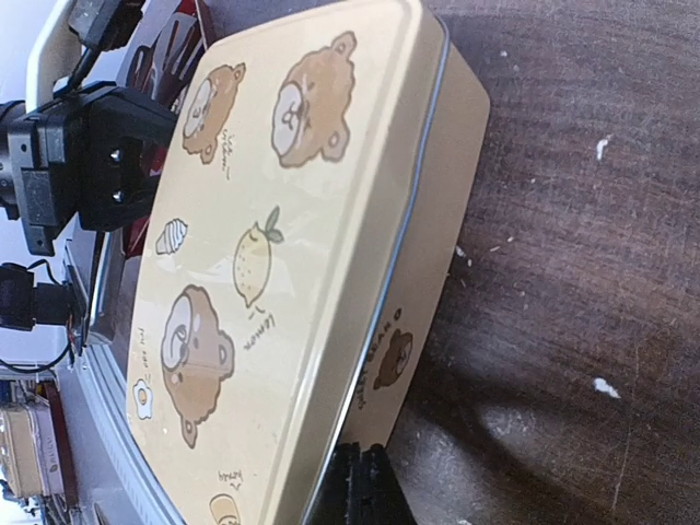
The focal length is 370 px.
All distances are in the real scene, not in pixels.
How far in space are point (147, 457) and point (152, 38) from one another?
512 mm

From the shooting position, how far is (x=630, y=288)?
3.21 inches

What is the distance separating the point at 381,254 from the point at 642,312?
7.3cm

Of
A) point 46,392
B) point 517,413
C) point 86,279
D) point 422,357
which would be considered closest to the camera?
point 517,413

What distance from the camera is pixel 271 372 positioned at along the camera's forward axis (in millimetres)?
86

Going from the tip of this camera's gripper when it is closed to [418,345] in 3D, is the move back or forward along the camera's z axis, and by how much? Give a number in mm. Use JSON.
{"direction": "forward", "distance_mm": 19}

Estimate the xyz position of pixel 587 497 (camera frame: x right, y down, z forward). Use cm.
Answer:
(6.8, 6.9, 7.8)

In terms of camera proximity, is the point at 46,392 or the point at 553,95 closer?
the point at 553,95

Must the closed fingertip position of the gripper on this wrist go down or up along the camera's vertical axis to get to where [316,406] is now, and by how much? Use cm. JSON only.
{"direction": "up", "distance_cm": 2.1}

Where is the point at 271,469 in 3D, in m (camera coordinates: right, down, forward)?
(-0.022, 0.054, 0.084)

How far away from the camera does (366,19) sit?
0.261 feet

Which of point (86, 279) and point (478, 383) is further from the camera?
point (86, 279)

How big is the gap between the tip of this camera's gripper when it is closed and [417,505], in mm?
42

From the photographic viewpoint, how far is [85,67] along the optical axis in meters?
0.126

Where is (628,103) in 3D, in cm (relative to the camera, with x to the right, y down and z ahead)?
(8.2, -4.7, 8.4)

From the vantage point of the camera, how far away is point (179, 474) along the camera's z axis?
11.4 centimetres

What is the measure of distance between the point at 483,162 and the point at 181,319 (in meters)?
0.115

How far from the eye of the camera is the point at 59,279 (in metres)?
0.573

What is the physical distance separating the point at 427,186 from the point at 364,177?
22 mm

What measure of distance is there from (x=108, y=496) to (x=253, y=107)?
49.9cm

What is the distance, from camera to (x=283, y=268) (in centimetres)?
8.8

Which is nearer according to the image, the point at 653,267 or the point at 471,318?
the point at 653,267

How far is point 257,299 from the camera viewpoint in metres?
0.092

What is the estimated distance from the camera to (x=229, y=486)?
0.312ft

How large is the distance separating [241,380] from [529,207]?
0.316 feet

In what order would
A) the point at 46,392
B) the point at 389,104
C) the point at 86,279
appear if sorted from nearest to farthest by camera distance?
1. the point at 389,104
2. the point at 86,279
3. the point at 46,392

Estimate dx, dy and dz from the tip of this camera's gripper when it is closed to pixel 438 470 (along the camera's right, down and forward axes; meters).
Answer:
(0.026, 0.016, 0.016)
